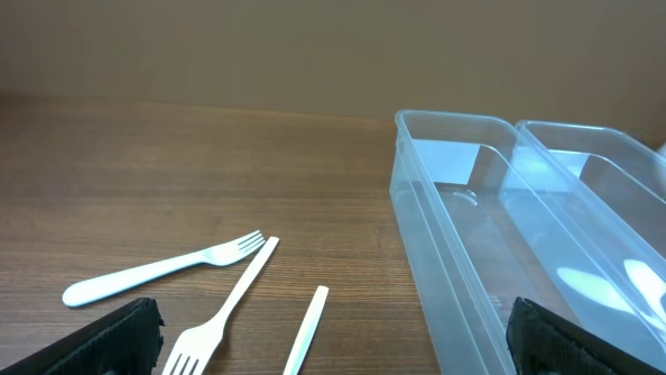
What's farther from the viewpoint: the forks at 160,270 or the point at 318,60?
The point at 318,60.

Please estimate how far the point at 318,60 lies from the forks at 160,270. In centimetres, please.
Approximately 39.4 centimetres.

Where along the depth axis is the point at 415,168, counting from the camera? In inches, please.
Approximately 12.4 inches.

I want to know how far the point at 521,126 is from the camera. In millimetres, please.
Approximately 400 millimetres.

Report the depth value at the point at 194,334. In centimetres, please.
Approximately 24.9 centimetres.

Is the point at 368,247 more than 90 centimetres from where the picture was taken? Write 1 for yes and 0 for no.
0

